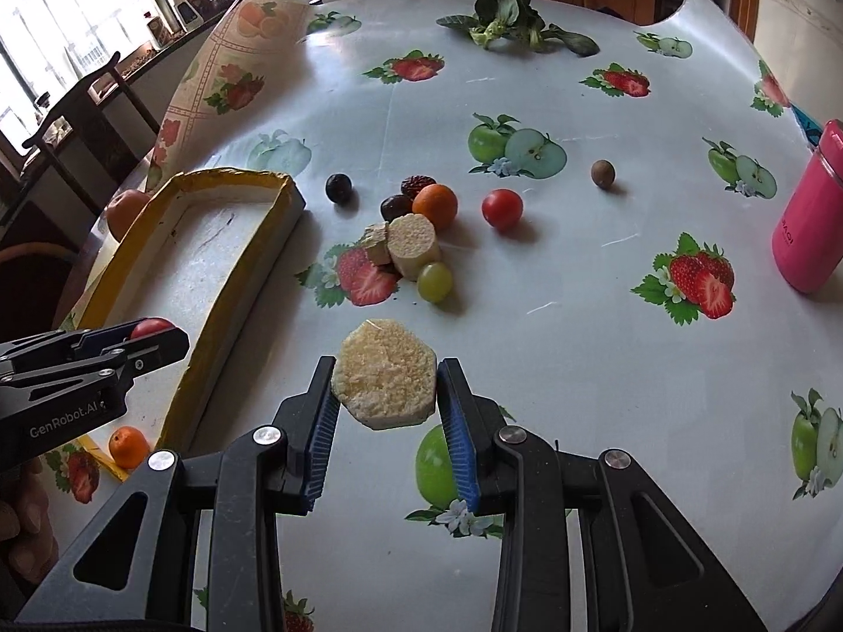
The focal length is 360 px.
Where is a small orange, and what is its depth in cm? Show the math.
Location: (436, 200)
Edge pixels: (420, 191), (454, 218)
Size in pixels = √((454 - 420)² + (218 - 191)²) = 43 px
Real size ≈ 3.2 cm
Depth = focal length × real size / size in pixels = 360 × 3.2 / 43 = 26.8 cm
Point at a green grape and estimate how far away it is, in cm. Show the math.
Location: (434, 282)
Edge pixels: (423, 298), (445, 265)
Size in pixels = √((445 - 423)² + (298 - 265)²) = 40 px
Real size ≈ 2.6 cm
Depth = focal length × real size / size in pixels = 360 × 2.6 / 40 = 23.4 cm
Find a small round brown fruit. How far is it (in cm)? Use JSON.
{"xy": [603, 172], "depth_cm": 24.4}
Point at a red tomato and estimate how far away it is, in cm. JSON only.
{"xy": [501, 208], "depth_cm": 24.8}
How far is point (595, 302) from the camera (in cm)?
20.6
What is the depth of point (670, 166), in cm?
24.2
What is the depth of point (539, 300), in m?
0.221
